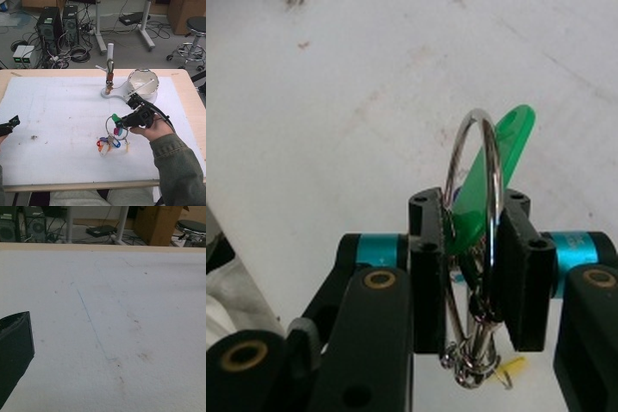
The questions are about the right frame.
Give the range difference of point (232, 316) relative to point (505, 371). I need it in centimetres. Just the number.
16.7

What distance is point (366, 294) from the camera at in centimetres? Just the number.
6.7

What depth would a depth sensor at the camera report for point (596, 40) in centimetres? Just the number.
24.3

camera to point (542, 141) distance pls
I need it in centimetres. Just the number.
23.7

